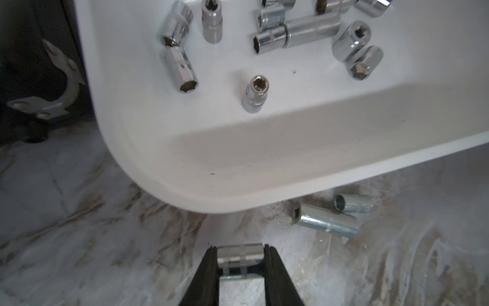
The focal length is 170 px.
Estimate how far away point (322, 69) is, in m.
0.147
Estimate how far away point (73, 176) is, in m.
0.122
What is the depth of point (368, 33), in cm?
13.3
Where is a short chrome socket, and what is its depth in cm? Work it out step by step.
Pixel: (257, 88)
Endpoints: (250, 112), (261, 75)
Size in pixels = sqrt((261 - 250)^2 + (112 - 75)^2) = 39 px
Physical size: about 2.7 cm
Distance from the camera = focal length * physical size / size in pixels = 170 * 2.7 / 39 = 11.8 cm
